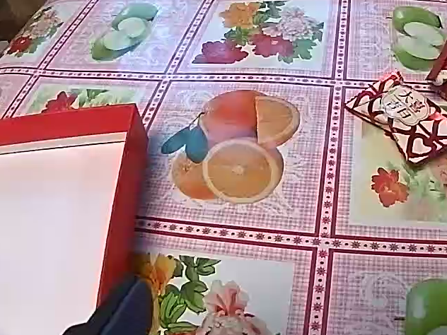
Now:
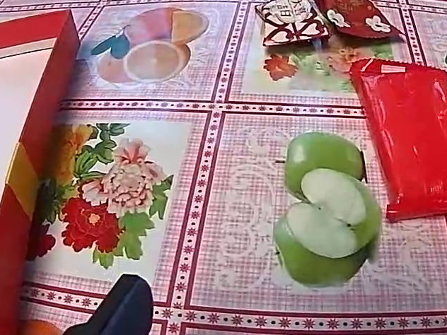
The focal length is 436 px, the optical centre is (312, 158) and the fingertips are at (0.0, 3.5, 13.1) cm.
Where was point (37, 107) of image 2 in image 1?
[112, 233]
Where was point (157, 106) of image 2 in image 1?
[251, 238]
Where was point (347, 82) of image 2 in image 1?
out of view
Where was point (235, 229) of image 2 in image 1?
out of view
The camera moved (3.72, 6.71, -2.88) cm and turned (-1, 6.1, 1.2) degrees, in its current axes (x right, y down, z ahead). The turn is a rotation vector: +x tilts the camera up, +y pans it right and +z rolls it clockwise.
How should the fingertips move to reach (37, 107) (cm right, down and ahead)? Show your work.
Match in image 1: (112, 233)
Lens distortion: too large to triangulate
Depth by eye ≈ 19.2 cm
Right of the camera ≈ -14.3 cm
Down from the camera ≈ -2.7 cm
Offset = (right, down, depth) - fingertips = (-14.3, -2.7, 19.2) - (0.0, 3.5, 13.1) = (-14.3, -6.2, 6.1) cm
Between the fingers? no
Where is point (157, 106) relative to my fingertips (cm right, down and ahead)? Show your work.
Match in image 1: (251, 238)
Lens distortion: small
Corrected for the turn = (251, 238) rotated by (1, -6.1, -1.2) degrees = (205, 233)
Disparity in y = 233 - 106 = 127 px
Pixels from centre = 233 - 158 = 75 px
Depth = (focal length × move down - pixels from centre × move ahead) / disparity = (436 × 6.71 - 75 × (-2.88)) / 127 = (2925.56 - (-216)) / 127 = 3141.56 / 127 = 24.7 cm
Right of the camera ≈ -9.3 cm
Down from the camera ≈ -3.1 cm
Offset = (right, down, depth) - fingertips = (-9.3, -3.1, 24.7) - (0.0, 3.5, 13.1) = (-9.3, -6.6, 11.6) cm
Between the fingers? no
